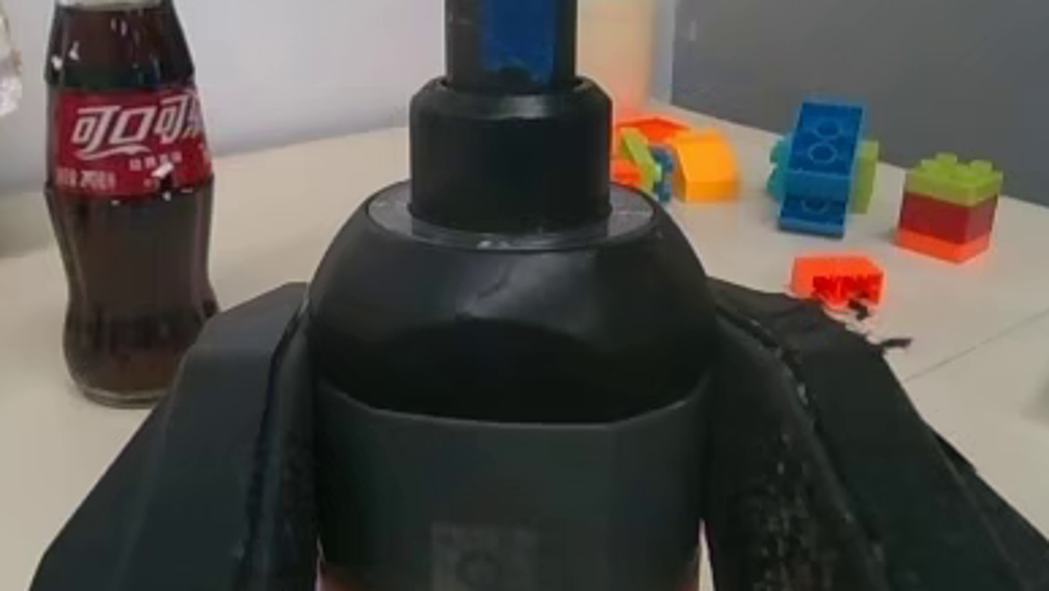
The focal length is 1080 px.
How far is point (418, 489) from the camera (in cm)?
8.1
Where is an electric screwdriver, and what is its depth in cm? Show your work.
Position in the image: (508, 459)
Edges: (313, 378), (708, 378)
Size in pixels = 708 - 313 = 395 px
Real size ~ 3.1 cm
Depth = focal length * real size / size in pixels = 1080 * 3.1 / 395 = 8.5 cm
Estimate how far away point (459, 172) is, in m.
0.081
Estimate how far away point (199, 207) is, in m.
0.384
